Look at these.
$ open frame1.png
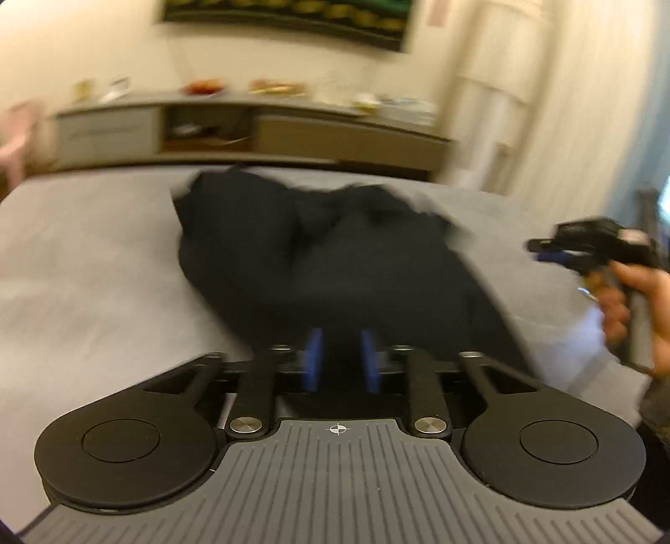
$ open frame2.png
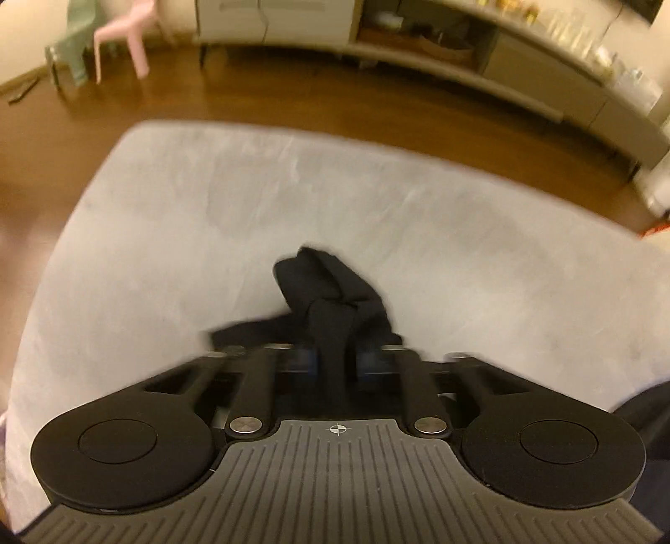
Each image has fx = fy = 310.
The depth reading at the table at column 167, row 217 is 0.2 m.
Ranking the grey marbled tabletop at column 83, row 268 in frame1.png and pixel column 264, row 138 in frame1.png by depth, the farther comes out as pixel column 264, row 138 in frame1.png.
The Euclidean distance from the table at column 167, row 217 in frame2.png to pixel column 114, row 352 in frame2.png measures 0.1 m.
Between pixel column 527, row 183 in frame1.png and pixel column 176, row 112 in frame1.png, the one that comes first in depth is pixel column 176, row 112 in frame1.png.
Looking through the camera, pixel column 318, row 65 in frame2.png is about 1.2 m away.
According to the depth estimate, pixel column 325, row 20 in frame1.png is 1.3 m from the camera.
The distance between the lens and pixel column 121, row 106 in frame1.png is 1.1 m.
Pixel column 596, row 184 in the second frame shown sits 1.1 m from the camera.
